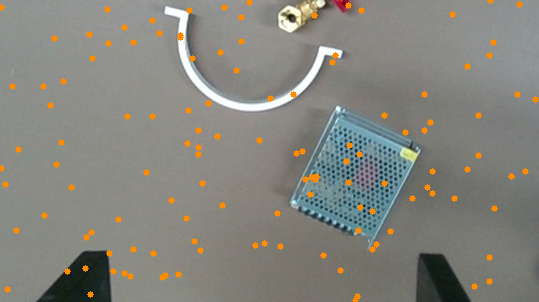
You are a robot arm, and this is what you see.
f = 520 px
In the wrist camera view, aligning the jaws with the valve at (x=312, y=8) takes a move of 2.7 cm right and 10.8 cm up.
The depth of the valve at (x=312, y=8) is 55.6 cm.
